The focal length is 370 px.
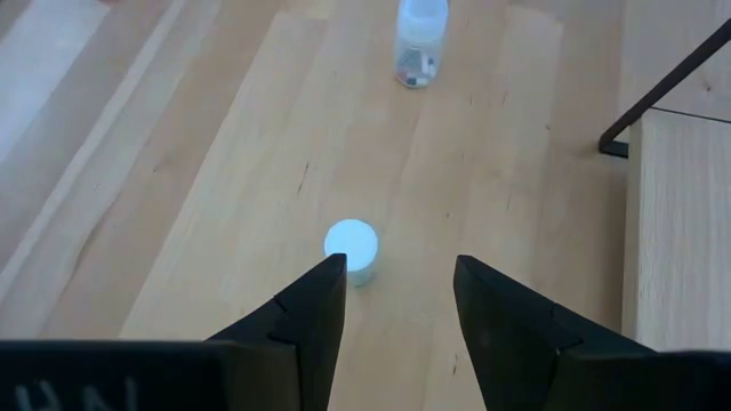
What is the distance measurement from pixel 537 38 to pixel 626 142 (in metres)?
0.11

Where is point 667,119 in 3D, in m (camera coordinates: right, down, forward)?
(0.179, -0.054, 0.219)

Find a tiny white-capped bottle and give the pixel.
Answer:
[351,248]

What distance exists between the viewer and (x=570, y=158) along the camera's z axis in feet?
0.86

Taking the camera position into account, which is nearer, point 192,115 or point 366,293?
point 366,293

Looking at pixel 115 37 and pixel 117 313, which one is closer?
pixel 117 313

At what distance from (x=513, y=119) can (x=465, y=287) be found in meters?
0.22

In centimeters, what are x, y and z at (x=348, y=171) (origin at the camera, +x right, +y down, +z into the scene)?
(-1.4, -2.7, 26.3)

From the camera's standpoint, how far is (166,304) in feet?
0.77

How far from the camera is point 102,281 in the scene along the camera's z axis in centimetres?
24.1

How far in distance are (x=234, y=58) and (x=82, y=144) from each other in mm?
131

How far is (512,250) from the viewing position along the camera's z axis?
0.793 feet

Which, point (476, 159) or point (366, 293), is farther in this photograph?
point (476, 159)

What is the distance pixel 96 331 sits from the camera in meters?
0.23

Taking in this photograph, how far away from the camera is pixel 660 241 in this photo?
0.20 meters

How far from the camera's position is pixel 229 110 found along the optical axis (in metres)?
0.28

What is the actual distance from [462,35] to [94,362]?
1.067ft

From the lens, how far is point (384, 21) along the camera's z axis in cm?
30.8
